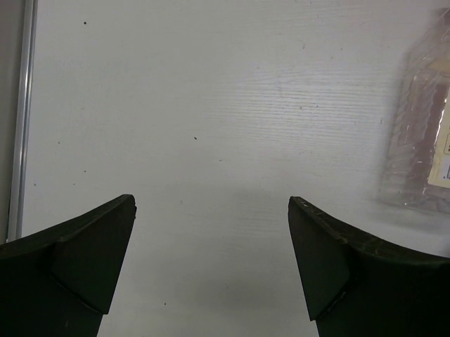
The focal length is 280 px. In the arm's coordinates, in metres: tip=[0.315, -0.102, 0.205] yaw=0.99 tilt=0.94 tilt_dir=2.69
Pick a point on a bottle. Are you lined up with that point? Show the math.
Bottle: at (416, 178)
Going straight down, the gripper lands at: (245, 191)
Gap right in the image ≈ 0.190 m
Gap up in the image ≈ 0.015 m
Image right, in the arm's axes = (cos(yaw), sin(yaw)) = (cos(0.99), sin(0.99)) = (0.549, 0.836)
Image up, in the arm's axes = (-sin(yaw), cos(yaw)) = (-0.836, 0.549)
Move = gap right × image right + gap up × image up = 0.190 × (0.549, 0.836) + 0.015 × (-0.836, 0.549) = (0.092, 0.167) m
Target = tip + move = (0.315, -0.102) + (0.092, 0.167) = (0.407, 0.065) m
Length of the move = √(0.092² + 0.167²) = 0.191 m
Lined up (within 0.02 m)? 0.191 ≥ 0.02, so no
